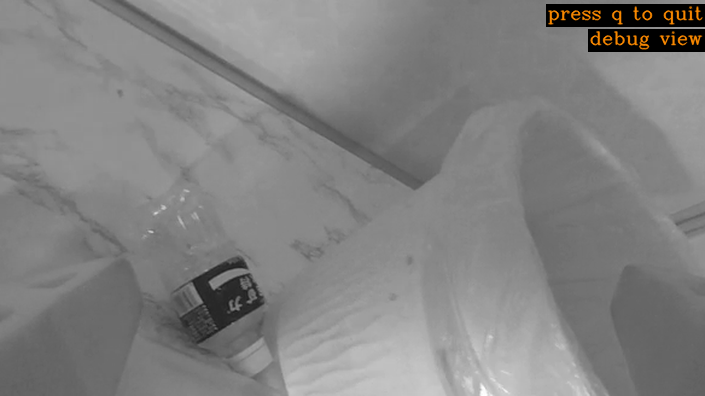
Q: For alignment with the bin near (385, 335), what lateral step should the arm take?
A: 6 millimeters to the right or so.
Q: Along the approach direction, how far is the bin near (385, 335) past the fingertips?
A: Approximately 125 millimeters.
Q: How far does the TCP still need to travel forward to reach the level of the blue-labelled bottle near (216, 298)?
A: Approx. 183 millimeters.
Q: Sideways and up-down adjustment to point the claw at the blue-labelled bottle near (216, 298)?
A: 123 millimeters to the left and 212 millimeters down, then it's aligned.
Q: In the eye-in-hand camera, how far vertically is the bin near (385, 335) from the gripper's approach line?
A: I'd say 175 millimeters down.
